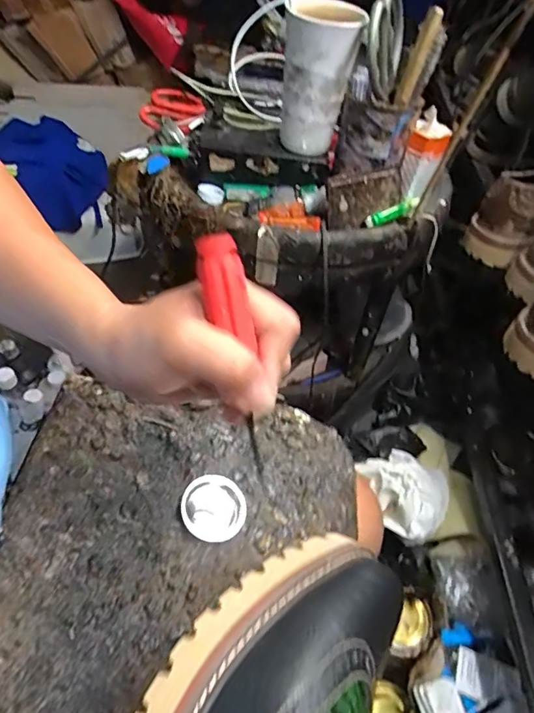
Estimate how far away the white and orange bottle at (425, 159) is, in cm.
56.3
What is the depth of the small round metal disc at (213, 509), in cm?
35.7
